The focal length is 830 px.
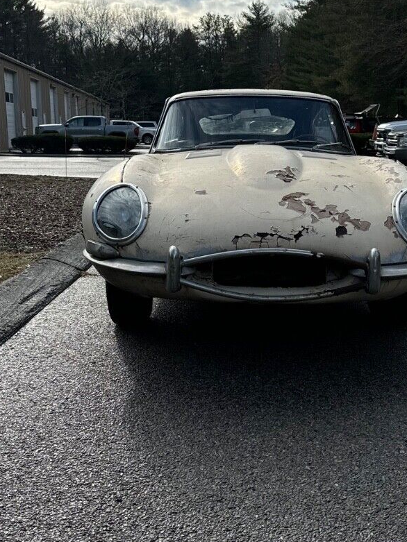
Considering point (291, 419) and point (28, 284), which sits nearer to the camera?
point (291, 419)

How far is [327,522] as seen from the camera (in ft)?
8.46

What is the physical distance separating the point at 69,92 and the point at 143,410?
65.8 m

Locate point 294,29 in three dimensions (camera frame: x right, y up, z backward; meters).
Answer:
(7.23, 19.13, -64.54)

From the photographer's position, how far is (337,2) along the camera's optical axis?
45.6m

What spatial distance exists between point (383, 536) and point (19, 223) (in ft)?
25.1

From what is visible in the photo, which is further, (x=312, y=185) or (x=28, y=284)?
(x=28, y=284)

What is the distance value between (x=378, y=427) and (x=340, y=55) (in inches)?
1838

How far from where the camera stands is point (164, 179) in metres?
4.50

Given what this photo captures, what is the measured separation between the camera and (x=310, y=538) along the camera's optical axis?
8.15 feet

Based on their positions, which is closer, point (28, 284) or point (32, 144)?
point (28, 284)

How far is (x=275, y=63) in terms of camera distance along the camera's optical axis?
255 ft

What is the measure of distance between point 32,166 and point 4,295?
63.3 feet

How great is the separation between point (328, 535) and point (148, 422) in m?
1.13

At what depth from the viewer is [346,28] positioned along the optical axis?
44.4 metres

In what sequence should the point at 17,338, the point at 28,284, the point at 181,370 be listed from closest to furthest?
the point at 181,370, the point at 17,338, the point at 28,284

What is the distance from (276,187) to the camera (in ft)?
13.8

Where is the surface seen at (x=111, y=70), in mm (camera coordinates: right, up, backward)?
(-8742, 19174, -78966)

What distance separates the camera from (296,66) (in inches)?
2487

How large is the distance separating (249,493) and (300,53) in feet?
206

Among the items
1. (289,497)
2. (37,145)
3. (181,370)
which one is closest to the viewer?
(289,497)

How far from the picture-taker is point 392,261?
3999 mm

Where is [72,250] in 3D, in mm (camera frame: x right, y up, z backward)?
(-1196, 195, -7665)
